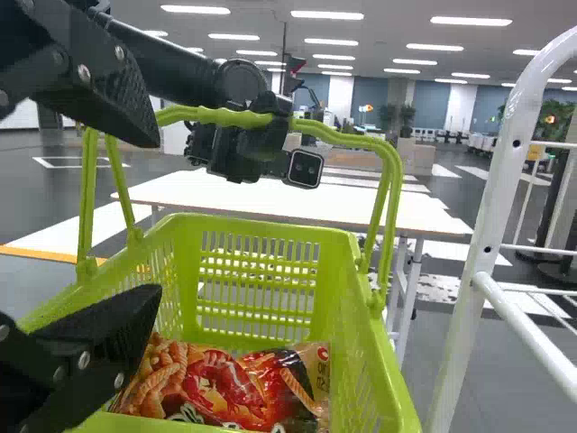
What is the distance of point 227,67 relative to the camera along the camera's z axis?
428mm

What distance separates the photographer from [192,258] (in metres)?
0.43

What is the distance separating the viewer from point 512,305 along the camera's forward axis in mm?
219

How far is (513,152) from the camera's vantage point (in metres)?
0.23

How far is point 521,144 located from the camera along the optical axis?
0.765 ft

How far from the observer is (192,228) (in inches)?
16.47

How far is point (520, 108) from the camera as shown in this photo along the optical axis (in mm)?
226

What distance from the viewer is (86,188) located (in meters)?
0.22

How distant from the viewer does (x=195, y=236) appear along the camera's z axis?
423mm
